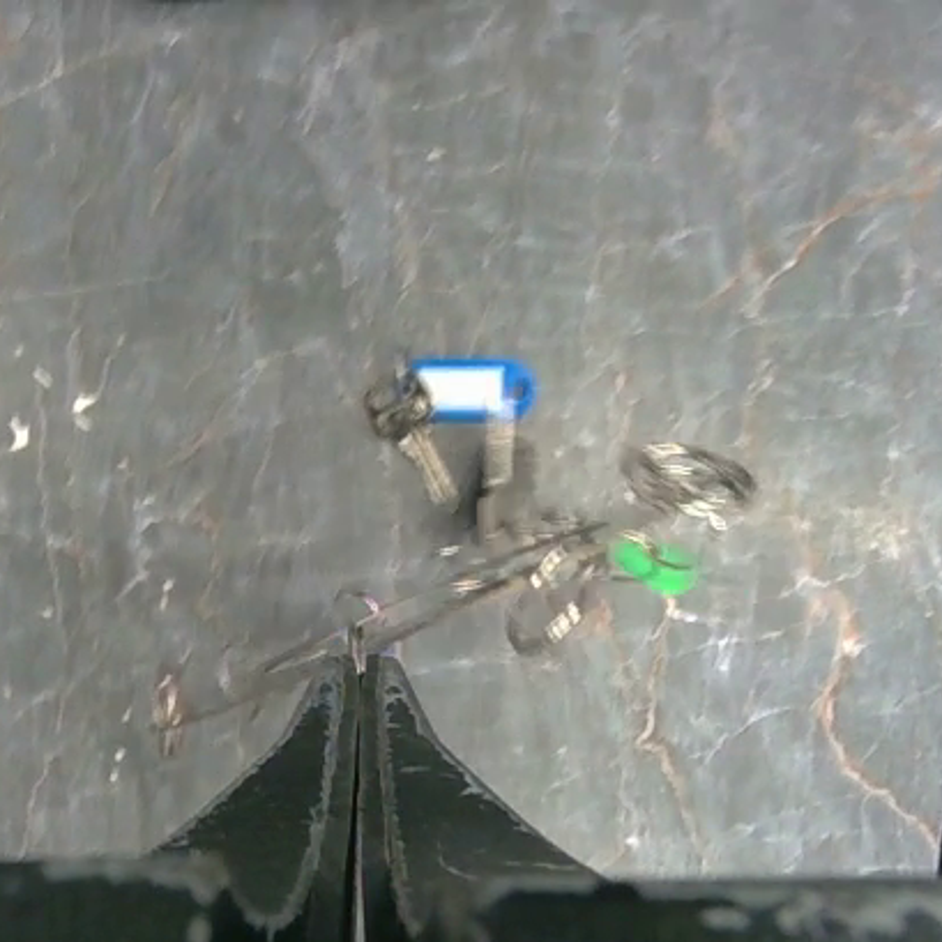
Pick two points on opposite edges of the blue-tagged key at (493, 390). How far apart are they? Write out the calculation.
Physical size ≈ 3.9 cm
Opposite edges: (427, 390), (533, 390)
Size in pixels = 533 − 427 = 106 px
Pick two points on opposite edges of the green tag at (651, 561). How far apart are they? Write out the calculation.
Physical size ≈ 3.0 cm
Opposite edges: (619, 541), (691, 586)
Size in pixels = √((691 − 619)² + (586 − 541)²) = 85 px
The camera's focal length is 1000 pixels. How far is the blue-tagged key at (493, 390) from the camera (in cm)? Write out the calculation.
Depth = focal length × physical size ÷ size in pixels = 1000 × 3.9 ÷ 106 = 36.8 cm
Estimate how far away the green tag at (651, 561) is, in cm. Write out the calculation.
Depth = focal length × physical size ÷ size in pixels = 1000 × 3.0 ÷ 85 = 35.3 cm
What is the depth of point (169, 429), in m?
0.36
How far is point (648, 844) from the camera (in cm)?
34.7
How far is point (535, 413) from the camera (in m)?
0.36
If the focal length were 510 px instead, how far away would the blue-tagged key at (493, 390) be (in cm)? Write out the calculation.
Depth = focal length × physical size ÷ size in pixels = 510 × 3.9 ÷ 106 = 18.8 cm
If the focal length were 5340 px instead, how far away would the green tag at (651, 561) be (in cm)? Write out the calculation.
Depth = focal length × physical size ÷ size in pixels = 5340 × 3.0 ÷ 85 = 188.5 cm
